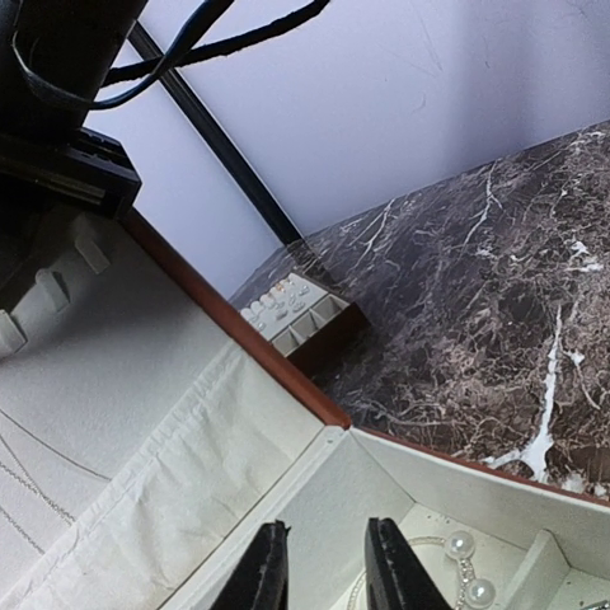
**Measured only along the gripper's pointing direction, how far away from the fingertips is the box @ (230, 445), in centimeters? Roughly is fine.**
About 7 centimeters.

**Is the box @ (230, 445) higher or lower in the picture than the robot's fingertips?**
Higher.

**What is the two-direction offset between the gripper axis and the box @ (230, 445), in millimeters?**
Left by 38 millimeters, down by 34 millimeters.

